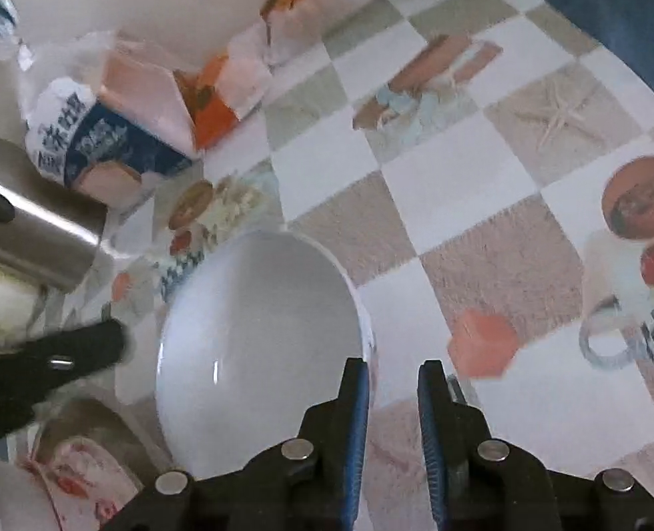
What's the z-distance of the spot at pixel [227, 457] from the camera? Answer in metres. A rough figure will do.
0.17 m
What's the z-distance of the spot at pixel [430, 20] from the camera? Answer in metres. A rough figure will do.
0.25 m
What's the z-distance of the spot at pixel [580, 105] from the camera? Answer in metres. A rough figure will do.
0.17 m
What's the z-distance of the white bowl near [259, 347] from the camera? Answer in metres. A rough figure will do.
0.19 m
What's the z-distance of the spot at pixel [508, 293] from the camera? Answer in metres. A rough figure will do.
0.16 m
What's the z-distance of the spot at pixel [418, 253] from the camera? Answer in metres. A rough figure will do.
0.19 m
